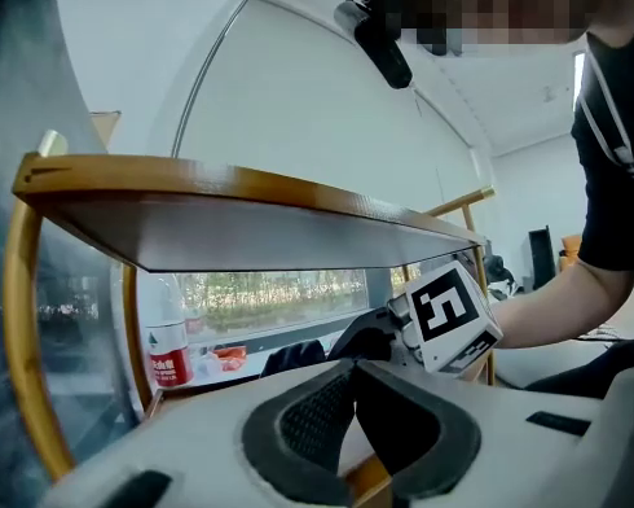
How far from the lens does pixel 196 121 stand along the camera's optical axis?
1.972 feet

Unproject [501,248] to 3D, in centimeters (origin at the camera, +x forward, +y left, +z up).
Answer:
(230.3, -292.5, 13.5)

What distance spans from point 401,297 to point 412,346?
51mm

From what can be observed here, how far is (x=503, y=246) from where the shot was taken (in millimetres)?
2366

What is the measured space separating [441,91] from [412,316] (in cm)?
301.9

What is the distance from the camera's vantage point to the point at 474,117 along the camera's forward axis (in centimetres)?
218.2

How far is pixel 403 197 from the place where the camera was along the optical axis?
1108 millimetres

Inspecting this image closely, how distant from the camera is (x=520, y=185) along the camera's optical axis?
92.24 inches

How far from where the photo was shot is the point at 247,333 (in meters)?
0.73

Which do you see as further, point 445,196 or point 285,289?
point 445,196

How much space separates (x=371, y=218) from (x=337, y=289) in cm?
86.3

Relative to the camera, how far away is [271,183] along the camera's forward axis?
11.3cm

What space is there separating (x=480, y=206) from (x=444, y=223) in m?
2.85

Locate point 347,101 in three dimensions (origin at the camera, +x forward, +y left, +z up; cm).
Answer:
(102.5, -15.1, 93.3)

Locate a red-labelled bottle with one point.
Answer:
[164, 349]

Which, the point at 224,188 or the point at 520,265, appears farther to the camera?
the point at 520,265

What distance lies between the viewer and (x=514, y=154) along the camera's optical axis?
2427mm

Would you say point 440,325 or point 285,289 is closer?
point 440,325
